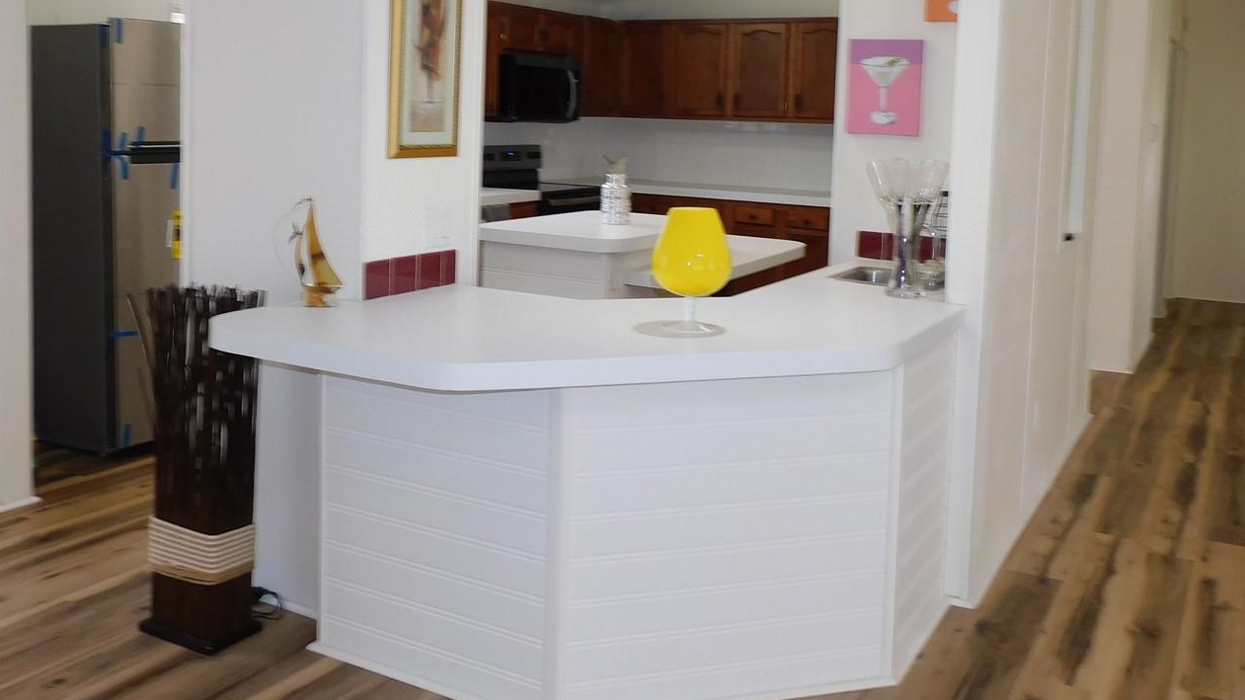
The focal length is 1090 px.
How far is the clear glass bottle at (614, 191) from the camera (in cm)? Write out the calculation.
Edges: (616, 159), (616, 225)
Actual span ≈ 31.2 cm
Span in pixels = 225 - 159 = 66 px
Depth = focal length · actual span / span in pixels = 1090 · 31.2 / 66 = 515.3 cm
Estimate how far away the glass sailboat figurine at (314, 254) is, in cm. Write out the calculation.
Edges: (301, 201), (326, 306)
Actual span ≈ 28.2 cm
Span in pixels = √((326 - 301)² + (306 - 201)²) = 108 px
Depth = focal length · actual span / span in pixels = 1090 · 28.2 / 108 = 284.6 cm
